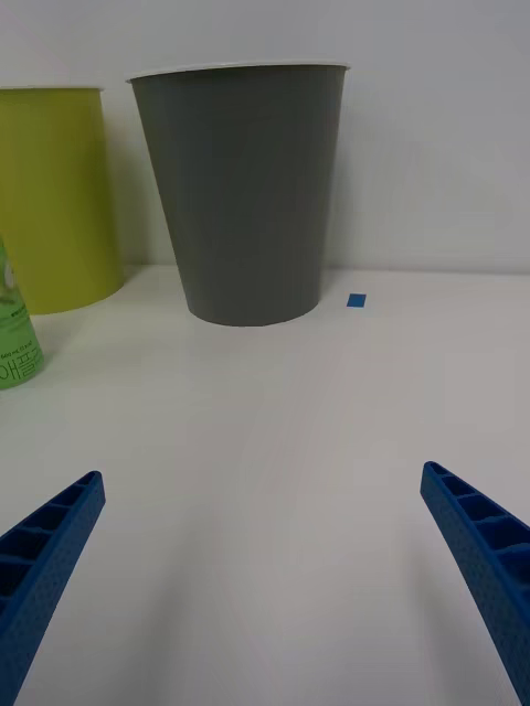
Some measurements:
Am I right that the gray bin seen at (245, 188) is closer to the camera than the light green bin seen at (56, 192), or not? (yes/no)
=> yes
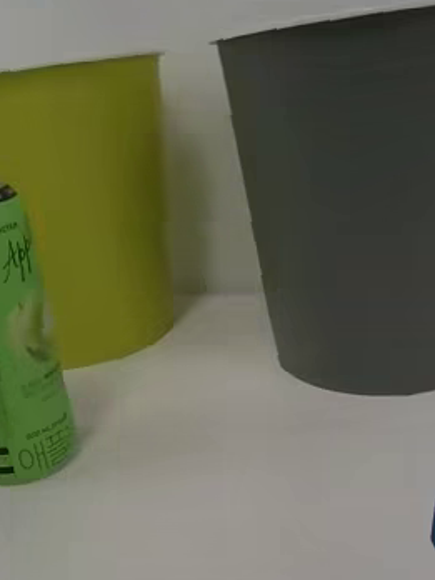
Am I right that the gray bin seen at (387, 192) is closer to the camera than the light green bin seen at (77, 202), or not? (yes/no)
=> yes
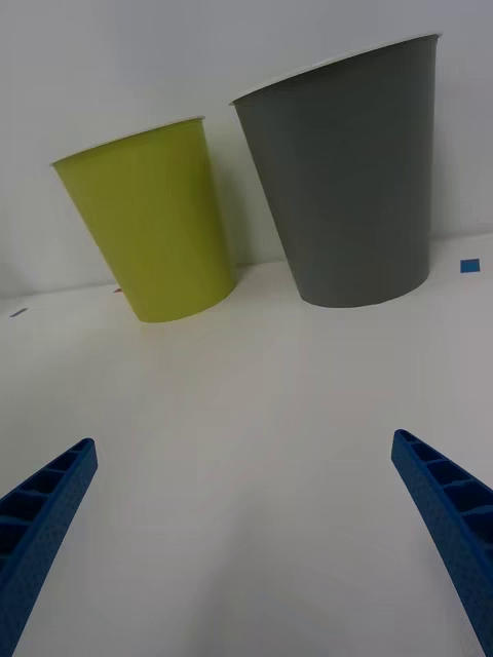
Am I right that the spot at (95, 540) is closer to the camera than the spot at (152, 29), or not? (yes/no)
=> yes
